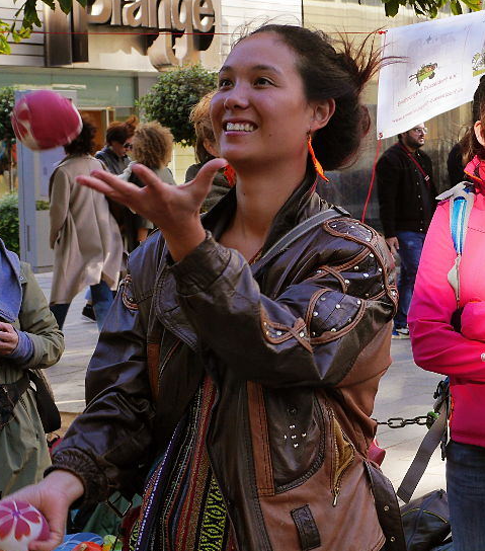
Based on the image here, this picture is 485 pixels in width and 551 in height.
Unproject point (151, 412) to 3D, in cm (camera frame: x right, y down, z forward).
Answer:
(-17, 25, 215)

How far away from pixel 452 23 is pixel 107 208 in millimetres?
5198

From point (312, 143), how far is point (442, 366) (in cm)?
97

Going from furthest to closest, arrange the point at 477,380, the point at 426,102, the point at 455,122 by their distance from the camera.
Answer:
the point at 455,122
the point at 426,102
the point at 477,380

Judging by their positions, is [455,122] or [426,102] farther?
[455,122]

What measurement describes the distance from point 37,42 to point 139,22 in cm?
212

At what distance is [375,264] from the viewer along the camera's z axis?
2.04 m

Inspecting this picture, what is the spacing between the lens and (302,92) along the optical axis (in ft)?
7.05

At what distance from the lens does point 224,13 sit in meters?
26.7

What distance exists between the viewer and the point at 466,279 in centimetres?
309

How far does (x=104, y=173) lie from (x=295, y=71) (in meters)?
0.63

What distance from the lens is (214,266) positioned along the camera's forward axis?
68.9 inches

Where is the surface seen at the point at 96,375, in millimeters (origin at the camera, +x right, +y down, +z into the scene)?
(-275, 188, 2198)

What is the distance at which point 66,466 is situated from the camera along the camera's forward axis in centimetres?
206

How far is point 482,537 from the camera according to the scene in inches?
120

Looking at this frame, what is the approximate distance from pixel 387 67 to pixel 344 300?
4110 millimetres

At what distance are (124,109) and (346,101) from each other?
23533 mm

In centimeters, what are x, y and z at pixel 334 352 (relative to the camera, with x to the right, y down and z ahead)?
(15, 13, 191)

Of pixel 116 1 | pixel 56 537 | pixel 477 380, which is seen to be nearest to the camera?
pixel 56 537

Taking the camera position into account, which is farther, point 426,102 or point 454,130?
point 454,130

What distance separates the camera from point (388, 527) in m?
2.17

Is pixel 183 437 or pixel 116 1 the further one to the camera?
pixel 116 1

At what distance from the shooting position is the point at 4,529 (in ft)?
6.19
